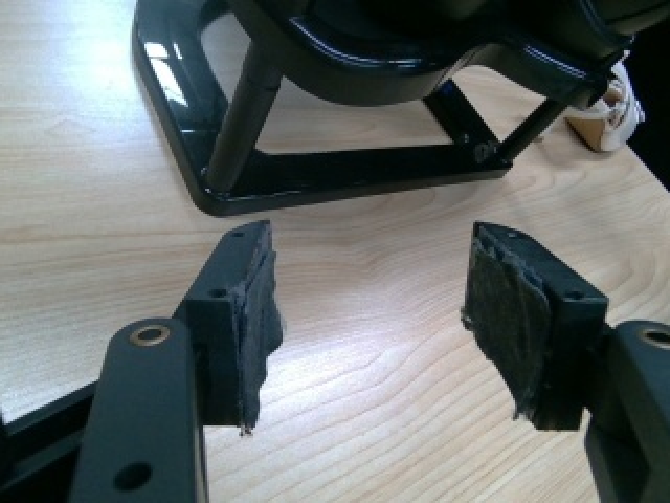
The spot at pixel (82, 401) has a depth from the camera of 0.067 metres.
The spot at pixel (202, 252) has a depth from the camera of 0.211 metres.
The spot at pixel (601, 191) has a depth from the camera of 0.452 metres.
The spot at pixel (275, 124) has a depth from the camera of 0.285 metres.
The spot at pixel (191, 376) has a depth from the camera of 0.062 metres.
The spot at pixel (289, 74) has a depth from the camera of 0.163 metres.
